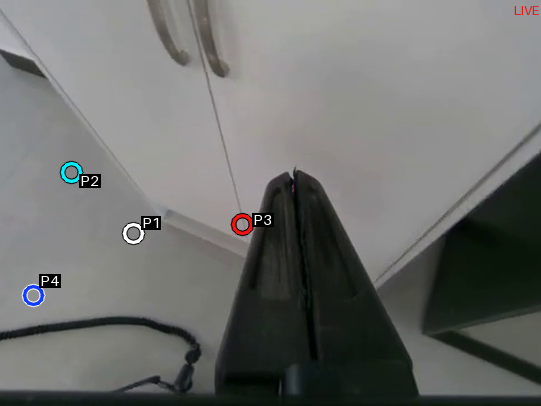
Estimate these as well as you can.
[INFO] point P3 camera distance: 0.791m
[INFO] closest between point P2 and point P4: point P4
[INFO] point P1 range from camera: 1.087m
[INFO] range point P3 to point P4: 0.678m
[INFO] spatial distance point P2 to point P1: 0.327m
